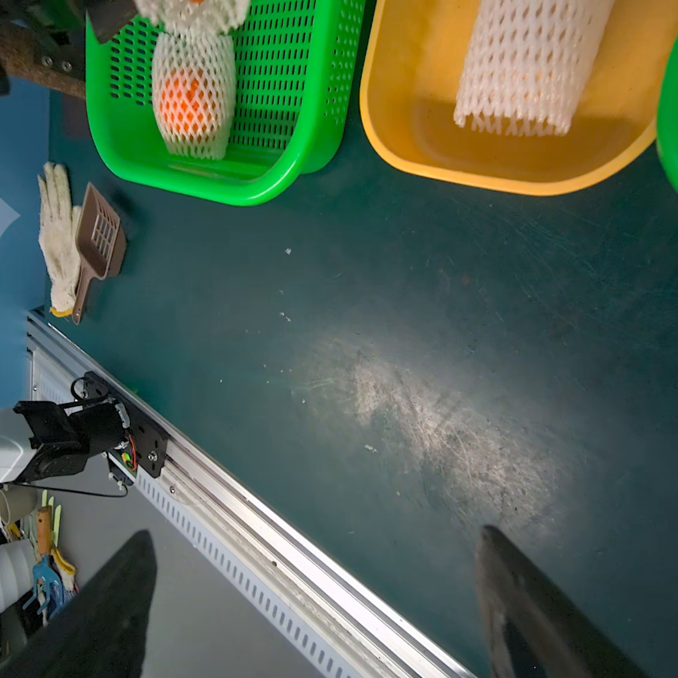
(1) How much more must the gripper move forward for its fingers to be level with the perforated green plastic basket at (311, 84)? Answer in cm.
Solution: Roughly 21.8 centimeters.
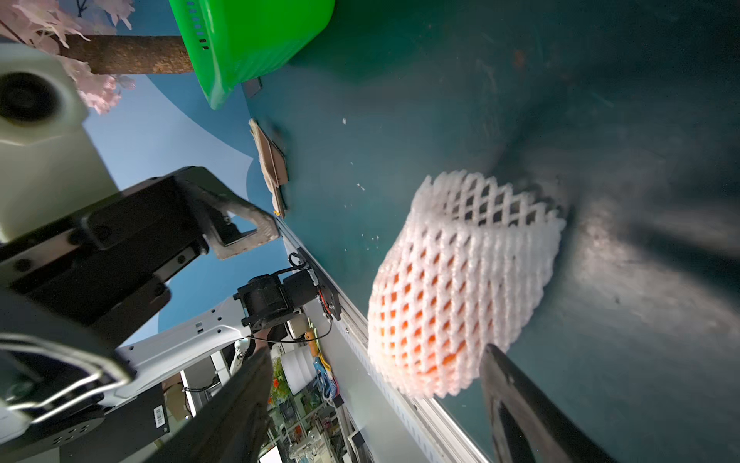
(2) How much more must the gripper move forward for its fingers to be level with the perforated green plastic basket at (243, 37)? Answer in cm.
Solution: Roughly 12.1 centimeters.
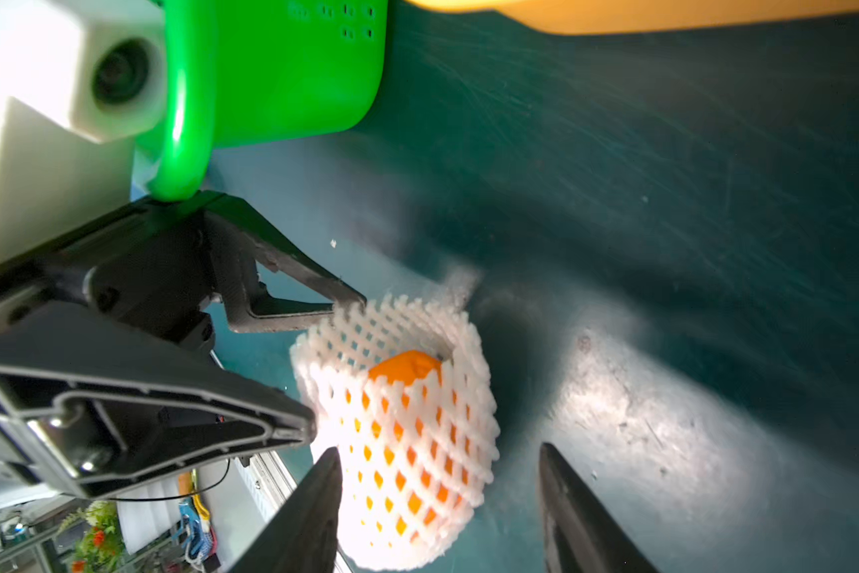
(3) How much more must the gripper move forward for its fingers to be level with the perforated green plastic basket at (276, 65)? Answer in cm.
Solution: Roughly 8.7 centimeters.
